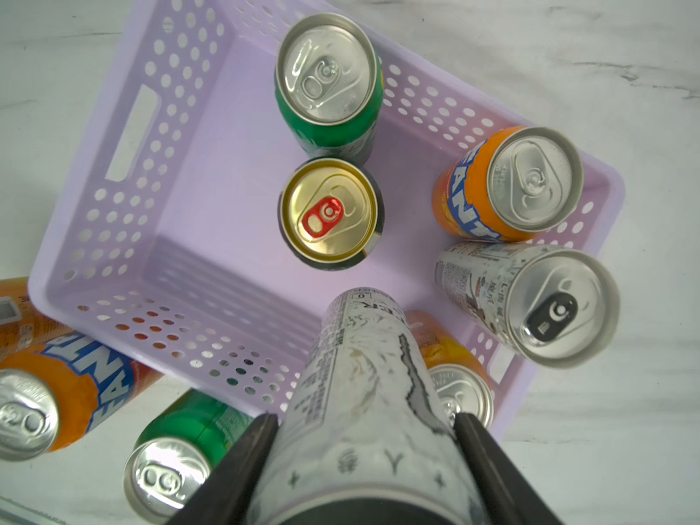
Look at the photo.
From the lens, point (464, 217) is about 8 inches away.
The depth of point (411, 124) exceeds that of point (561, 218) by 4 inches.
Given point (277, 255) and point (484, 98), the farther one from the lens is point (277, 255).
